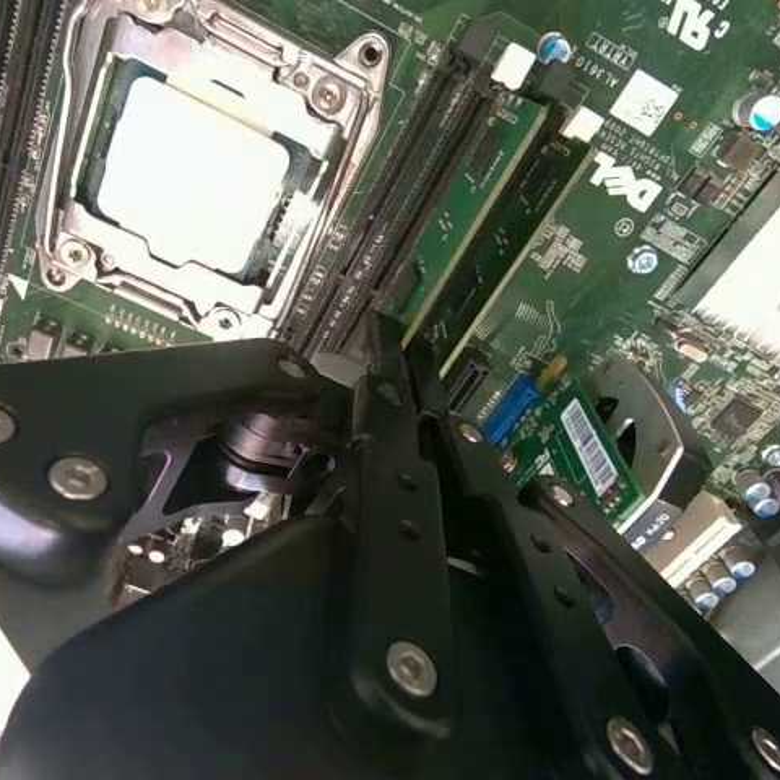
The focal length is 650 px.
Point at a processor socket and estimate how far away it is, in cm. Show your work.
Location: (213, 142)
Opposite edges: (55, 138), (345, 195)
Apparent size = √((345 - 55)² + (195 - 138)²) = 296 px
Real size ≈ 7.7 cm
Depth = focal length · real size / apparent size = 650 · 7.7 / 296 = 16.9 cm
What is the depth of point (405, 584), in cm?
7.6
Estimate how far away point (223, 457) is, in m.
0.11
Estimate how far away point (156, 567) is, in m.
0.24
